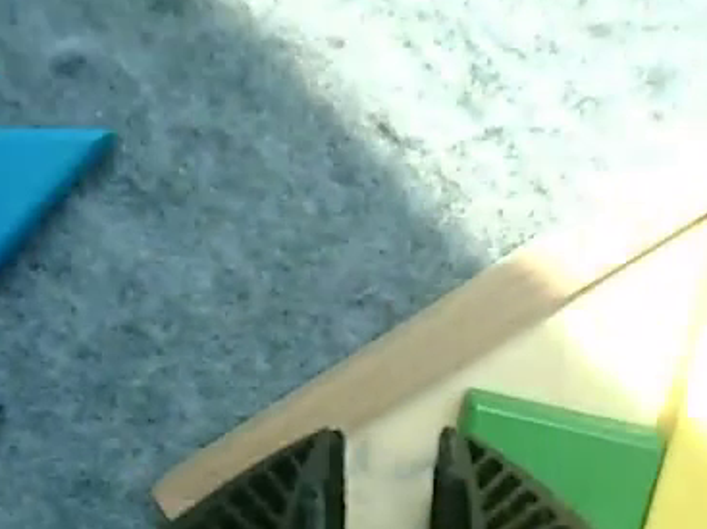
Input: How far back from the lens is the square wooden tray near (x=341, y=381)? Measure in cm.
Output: 15.0 centimeters or so.
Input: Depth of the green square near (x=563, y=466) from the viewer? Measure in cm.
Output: It's 14.8 centimeters away.
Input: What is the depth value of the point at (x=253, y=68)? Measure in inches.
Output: Close to 5.8 inches.
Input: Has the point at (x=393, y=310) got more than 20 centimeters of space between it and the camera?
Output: Nope.
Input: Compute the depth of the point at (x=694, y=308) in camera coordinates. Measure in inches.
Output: The point at (x=694, y=308) sits about 5.8 inches away.
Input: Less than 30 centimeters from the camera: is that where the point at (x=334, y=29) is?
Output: Yep.
